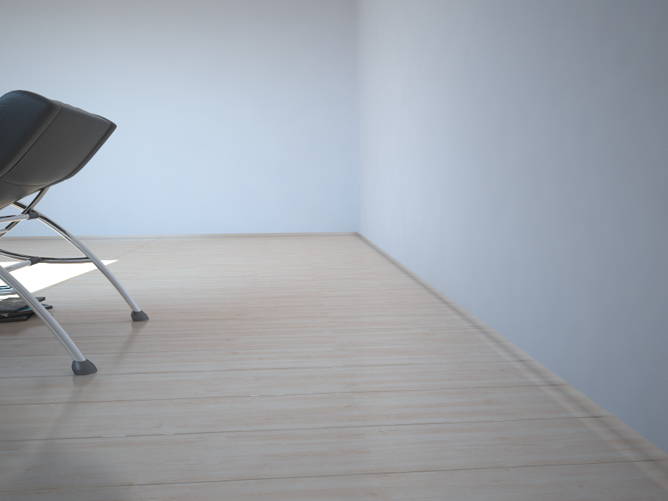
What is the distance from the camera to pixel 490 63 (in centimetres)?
235

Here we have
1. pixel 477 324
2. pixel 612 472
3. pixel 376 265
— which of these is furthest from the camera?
pixel 376 265

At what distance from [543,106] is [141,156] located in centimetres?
557

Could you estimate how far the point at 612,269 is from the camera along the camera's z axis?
1.49m

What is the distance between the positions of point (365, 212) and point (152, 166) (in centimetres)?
252

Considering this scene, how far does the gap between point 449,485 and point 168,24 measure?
6388 millimetres

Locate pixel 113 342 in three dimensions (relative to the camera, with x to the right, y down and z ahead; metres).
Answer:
(-0.90, 0.37, 2.36)

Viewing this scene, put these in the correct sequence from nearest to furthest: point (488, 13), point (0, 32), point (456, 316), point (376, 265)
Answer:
1. point (488, 13)
2. point (456, 316)
3. point (376, 265)
4. point (0, 32)

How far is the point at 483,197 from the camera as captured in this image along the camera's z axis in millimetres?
2467

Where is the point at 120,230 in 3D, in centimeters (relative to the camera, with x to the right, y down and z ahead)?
(-247, -23, 668)

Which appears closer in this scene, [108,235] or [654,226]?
[654,226]

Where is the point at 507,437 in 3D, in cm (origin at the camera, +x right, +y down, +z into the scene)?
(44, 47, 147)

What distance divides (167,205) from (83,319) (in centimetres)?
410

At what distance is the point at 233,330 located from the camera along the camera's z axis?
8.33 feet

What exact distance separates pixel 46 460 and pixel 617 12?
5.80 ft

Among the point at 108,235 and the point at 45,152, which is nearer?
the point at 45,152

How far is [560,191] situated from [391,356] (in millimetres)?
836

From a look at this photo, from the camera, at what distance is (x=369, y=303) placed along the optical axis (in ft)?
10.1

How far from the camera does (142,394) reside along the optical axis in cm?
178

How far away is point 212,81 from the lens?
6570 millimetres

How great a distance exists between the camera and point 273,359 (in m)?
2.13

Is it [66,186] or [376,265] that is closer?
[376,265]

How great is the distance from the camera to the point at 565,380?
69.2 inches
